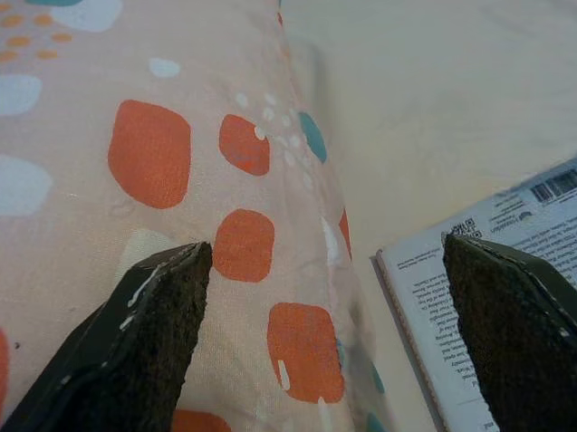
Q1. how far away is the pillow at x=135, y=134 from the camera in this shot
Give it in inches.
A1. Depth: 4.6 in.

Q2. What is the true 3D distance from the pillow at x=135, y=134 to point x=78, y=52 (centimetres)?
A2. The distance is about 3.6 cm.

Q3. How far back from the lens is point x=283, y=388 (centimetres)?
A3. Looks like 11.4 cm.

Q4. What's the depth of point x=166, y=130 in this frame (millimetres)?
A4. It's 126 mm away.

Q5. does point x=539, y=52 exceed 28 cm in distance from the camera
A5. yes

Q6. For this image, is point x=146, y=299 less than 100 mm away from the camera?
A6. yes

